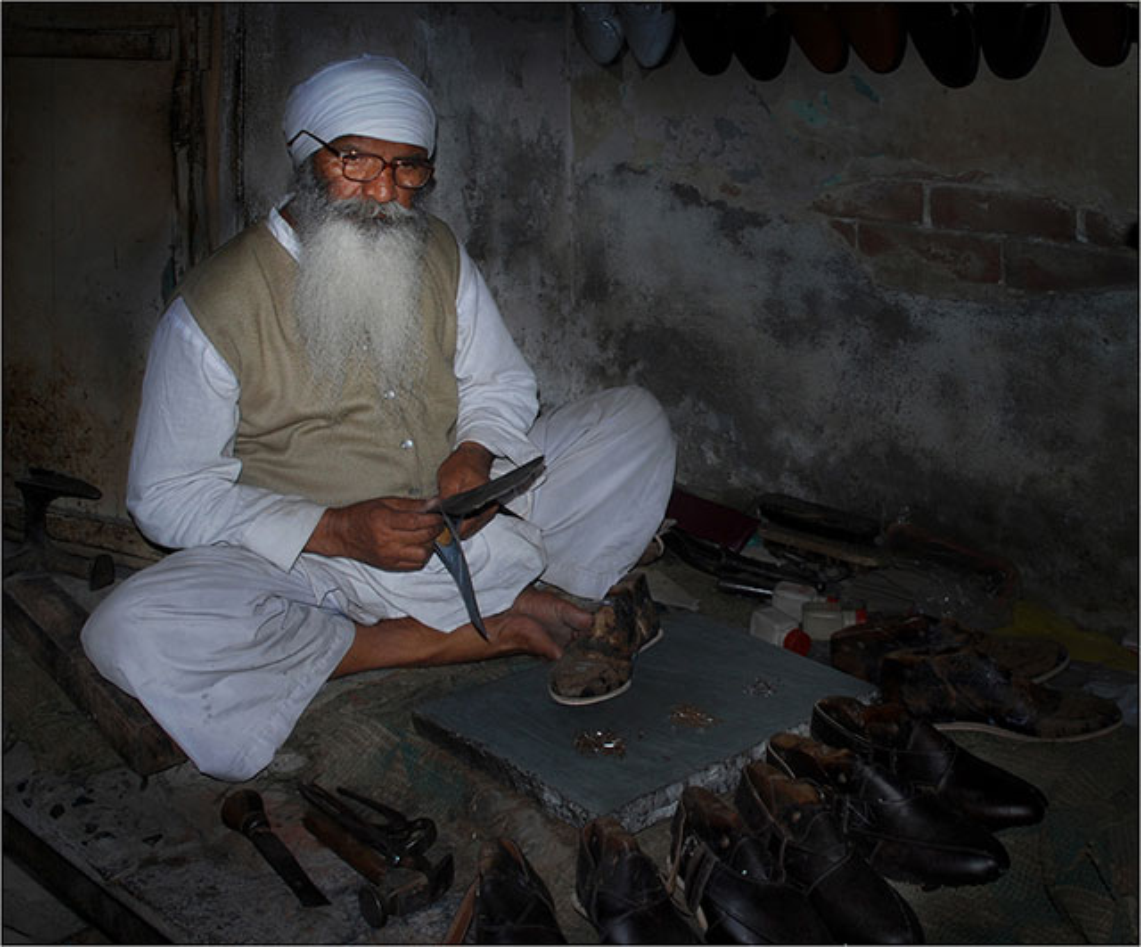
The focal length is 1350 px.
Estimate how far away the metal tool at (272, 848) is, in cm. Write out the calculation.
Edges: (233, 790), (310, 908)
True size across the line of sight ≈ 28.4 cm
Apparent size = √((310 − 233)² + (908 − 790)²) = 141 px
Depth = focal length × true size / apparent size = 1350 × 28.4 / 141 = 271.9 cm
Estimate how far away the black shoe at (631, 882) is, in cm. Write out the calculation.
Edges: (592, 821), (667, 943)
True size across the line of sight ≈ 25.7 cm
Apparent size = √((667 − 592)² + (943 − 821)²) = 143 px
Depth = focal length × true size / apparent size = 1350 × 25.7 / 143 = 242.6 cm
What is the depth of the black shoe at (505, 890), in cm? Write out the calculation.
Edges: (443, 941), (568, 941)
True size across the line of sight ≈ 22.4 cm
Apparent size = 568 − 443 = 125 px
Depth = focal length × true size / apparent size = 1350 × 22.4 / 125 = 241.9 cm
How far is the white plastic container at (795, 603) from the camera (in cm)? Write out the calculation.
Edges: (781, 582), (817, 601)
True size across the line of sight ≈ 11.5 cm
Apparent size = √((817 − 781)² + (601 − 582)²) = 41 px
Depth = focal length × true size / apparent size = 1350 × 11.5 / 41 = 378.7 cm
